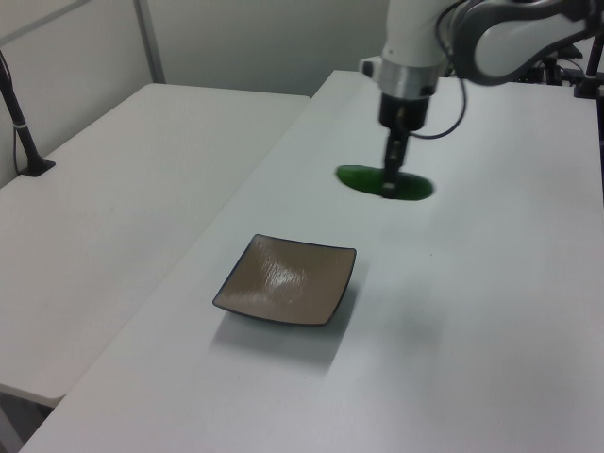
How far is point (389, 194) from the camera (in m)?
0.945
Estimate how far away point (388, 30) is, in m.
0.812
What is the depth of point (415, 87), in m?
0.826
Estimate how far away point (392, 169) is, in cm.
88.7
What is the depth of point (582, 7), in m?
0.691
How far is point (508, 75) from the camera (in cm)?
72.7
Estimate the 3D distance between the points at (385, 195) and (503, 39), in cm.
32.5
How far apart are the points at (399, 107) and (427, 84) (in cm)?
5.2
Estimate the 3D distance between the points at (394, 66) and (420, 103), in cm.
7.3
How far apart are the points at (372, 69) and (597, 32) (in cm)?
30.7
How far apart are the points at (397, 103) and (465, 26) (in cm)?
16.4
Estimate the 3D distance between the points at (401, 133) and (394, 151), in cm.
2.9
